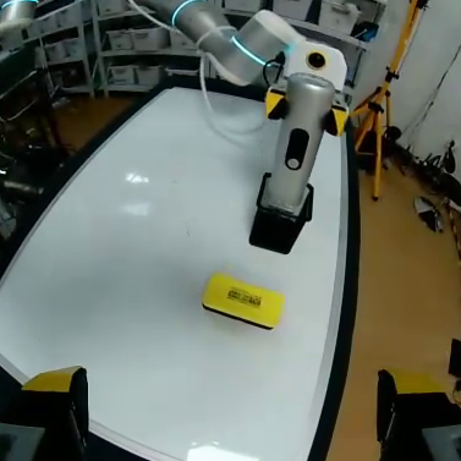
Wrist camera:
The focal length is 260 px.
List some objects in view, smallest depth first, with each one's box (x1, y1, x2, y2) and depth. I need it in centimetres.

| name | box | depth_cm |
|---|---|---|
| yellow whiteboard eraser | [202, 273, 284, 329] | 35.3 |
| white storage bin | [136, 65, 163, 87] | 182.9 |
| white storage bin | [108, 65, 136, 84] | 185.5 |

